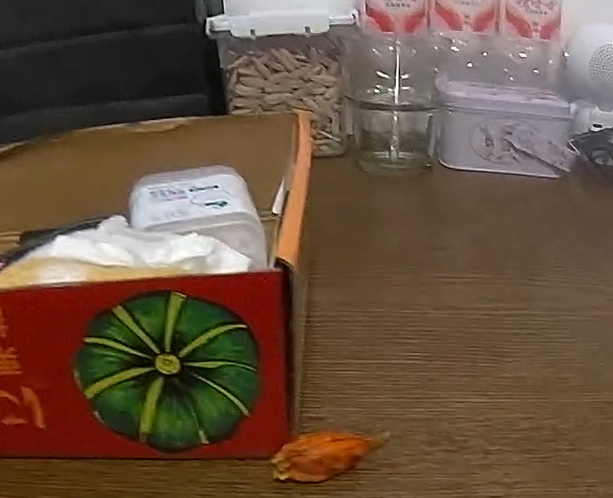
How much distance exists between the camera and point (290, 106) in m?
0.55

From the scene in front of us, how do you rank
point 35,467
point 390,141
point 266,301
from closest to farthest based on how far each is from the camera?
1. point 266,301
2. point 35,467
3. point 390,141

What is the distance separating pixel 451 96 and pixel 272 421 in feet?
1.23

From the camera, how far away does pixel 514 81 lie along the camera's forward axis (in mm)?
566

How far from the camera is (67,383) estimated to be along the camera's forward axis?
0.20 metres

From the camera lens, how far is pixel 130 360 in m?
0.20

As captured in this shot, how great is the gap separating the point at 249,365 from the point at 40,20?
0.46 metres

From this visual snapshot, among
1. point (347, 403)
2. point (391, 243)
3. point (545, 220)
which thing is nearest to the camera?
point (347, 403)

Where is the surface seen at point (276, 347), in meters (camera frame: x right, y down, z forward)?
(-0.009, 0.029, 0.194)

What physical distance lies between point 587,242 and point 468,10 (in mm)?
266

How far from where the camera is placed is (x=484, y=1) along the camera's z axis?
0.55m

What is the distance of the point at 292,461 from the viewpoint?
7.90 inches

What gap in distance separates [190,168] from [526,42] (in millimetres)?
351

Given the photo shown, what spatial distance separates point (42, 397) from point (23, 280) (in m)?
0.04

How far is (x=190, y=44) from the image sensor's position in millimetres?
520

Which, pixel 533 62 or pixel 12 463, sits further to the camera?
pixel 533 62

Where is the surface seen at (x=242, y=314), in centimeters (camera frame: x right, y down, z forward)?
(-1.8, 1.9, 18.9)

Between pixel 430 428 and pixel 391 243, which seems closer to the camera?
pixel 430 428

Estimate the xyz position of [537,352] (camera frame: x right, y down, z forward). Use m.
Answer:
(0.101, 0.042, 0.274)

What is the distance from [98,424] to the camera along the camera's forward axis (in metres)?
0.21

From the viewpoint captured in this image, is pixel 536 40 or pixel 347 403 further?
pixel 536 40

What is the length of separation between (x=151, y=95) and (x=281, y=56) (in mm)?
111

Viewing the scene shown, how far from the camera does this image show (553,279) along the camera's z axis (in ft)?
1.12
